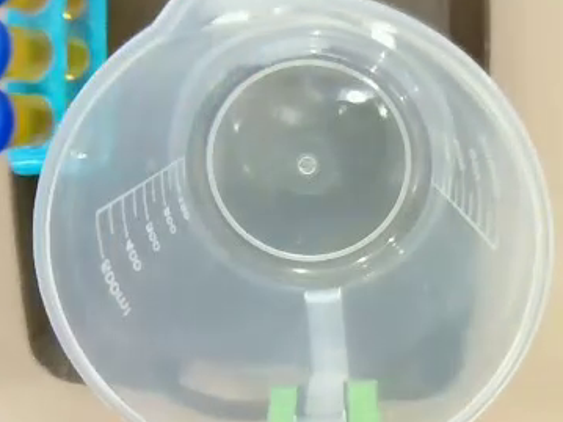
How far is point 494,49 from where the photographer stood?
1.065 feet

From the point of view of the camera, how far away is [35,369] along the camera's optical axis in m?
0.390

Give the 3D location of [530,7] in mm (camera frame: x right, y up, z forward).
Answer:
(154, 130, 317)

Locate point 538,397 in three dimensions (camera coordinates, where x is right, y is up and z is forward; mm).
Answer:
(183, -128, 359)

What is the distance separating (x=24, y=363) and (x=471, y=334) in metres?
0.368

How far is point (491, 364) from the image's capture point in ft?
0.347

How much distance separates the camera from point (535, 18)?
318mm

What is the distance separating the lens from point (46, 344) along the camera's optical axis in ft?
1.175

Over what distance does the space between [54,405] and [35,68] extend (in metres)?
0.256

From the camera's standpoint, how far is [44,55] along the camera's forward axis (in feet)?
0.926

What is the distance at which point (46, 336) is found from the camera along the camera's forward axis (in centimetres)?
35.9

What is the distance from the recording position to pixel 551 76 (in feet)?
1.061

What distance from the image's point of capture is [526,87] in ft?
1.071

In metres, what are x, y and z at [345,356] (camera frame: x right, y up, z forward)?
(0.018, -0.041, 0.157)
